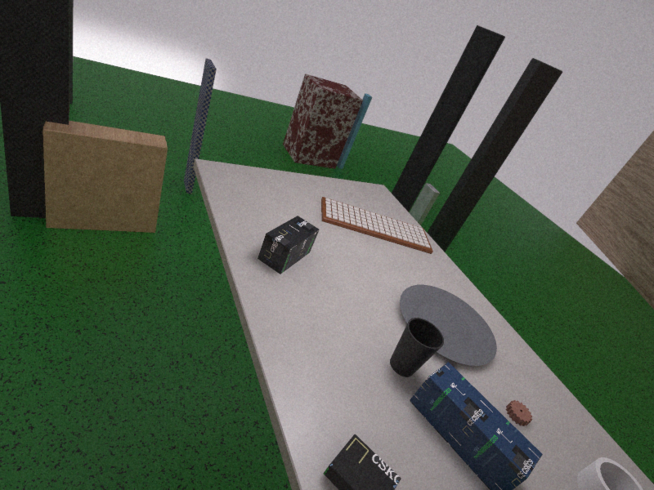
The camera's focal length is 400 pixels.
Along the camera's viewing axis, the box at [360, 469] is 56.9cm out.
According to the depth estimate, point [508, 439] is 64.4cm from the camera.
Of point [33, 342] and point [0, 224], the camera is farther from point [0, 224].
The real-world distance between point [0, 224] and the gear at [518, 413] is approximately 232.8cm.
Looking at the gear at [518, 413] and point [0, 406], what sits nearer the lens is the gear at [518, 413].
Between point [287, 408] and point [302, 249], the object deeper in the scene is point [302, 249].
